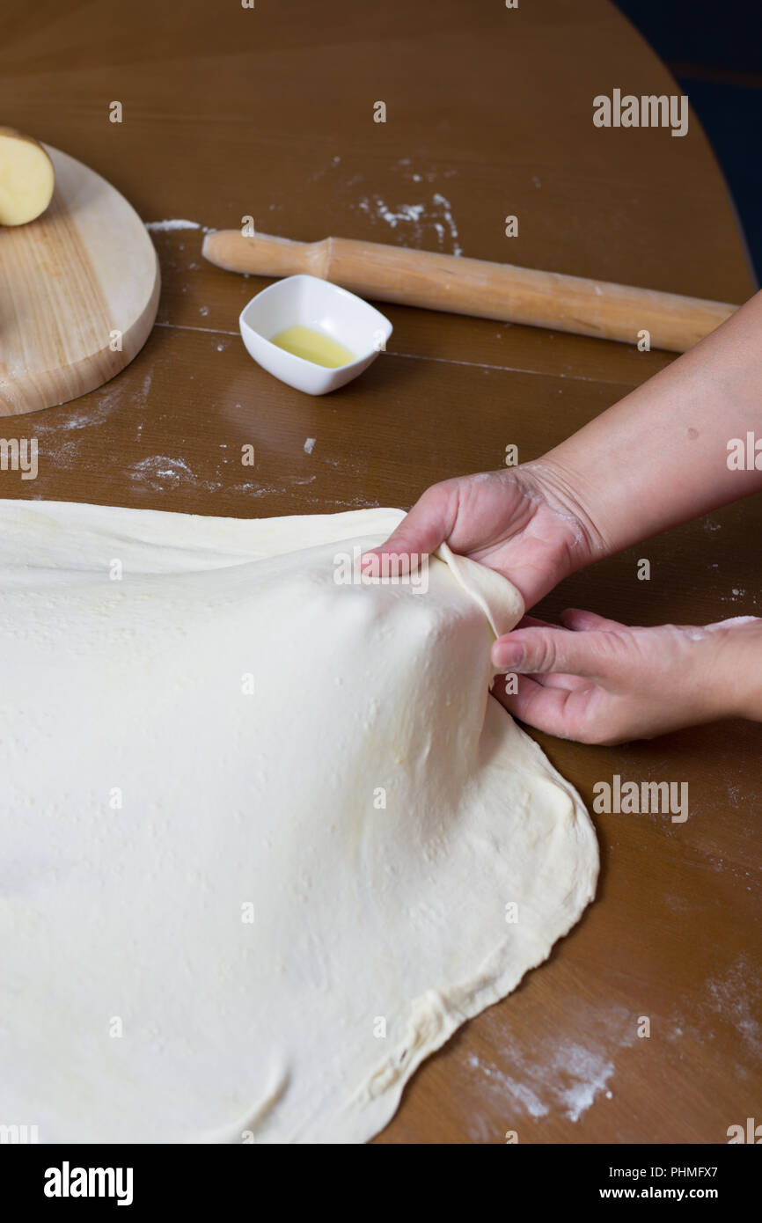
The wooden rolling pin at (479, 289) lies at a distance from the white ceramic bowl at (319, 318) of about 0.114 metres.
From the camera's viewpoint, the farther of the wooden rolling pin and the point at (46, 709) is the wooden rolling pin.
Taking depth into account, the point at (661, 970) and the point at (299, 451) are 0.393 metres apart.
